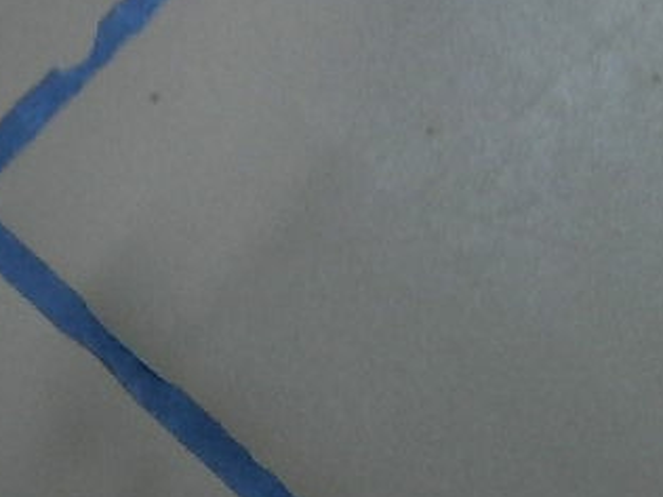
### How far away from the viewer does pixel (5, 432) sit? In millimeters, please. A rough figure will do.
236mm

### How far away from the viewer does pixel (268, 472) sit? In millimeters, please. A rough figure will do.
247mm

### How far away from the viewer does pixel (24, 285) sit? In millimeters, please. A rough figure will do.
242mm

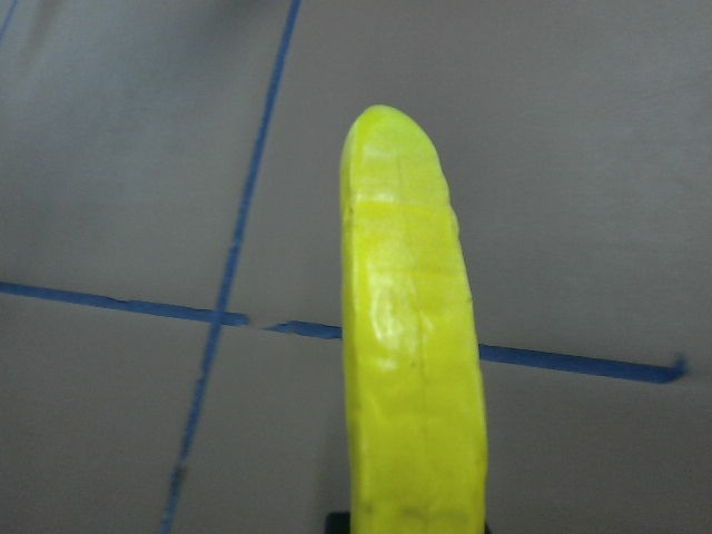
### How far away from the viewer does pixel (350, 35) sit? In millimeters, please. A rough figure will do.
453mm

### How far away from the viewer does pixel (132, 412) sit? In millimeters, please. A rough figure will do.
394mm

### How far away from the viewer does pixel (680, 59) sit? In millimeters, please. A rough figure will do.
356mm

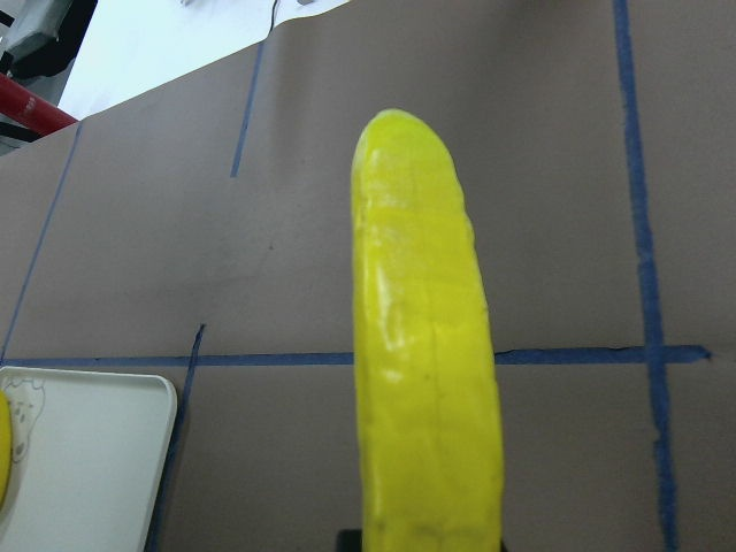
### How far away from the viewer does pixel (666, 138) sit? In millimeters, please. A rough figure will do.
349mm

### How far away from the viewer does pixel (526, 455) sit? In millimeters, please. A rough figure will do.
328mm

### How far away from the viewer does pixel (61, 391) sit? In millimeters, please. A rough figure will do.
626mm

